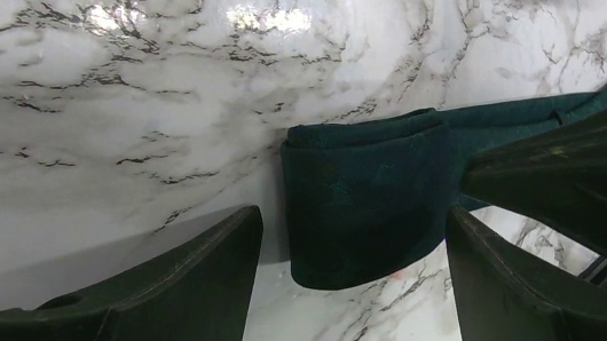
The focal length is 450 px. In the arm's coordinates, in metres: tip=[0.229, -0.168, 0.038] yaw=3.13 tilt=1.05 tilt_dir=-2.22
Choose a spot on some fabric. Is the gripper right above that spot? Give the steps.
Fabric: pixel (372, 187)
Where the gripper would land: (340, 215)
Offset right in the picture ≈ 0.012 m
Offset up in the picture ≈ 0.009 m
Picture right, in the arm's axes = (cos(yaw), sin(yaw)) = (cos(3.13), sin(3.13)) = (-1.000, 0.012)
Picture up, in the arm's axes = (-sin(yaw), cos(yaw)) = (-0.012, -1.000)
Move = offset right × picture right + offset up × picture up = 0.012 × (-1.000, 0.012) + 0.009 × (-0.012, -1.000) = (-0.012, -0.009) m
New position = tip + move = (0.229, -0.168) + (-0.012, -0.009) = (0.217, -0.177) m
Length of the move = √((-0.012)² + (-0.009)²) = 0.015 m
Lined up (within 0.02 m)? 0.015 < 0.02, so yes
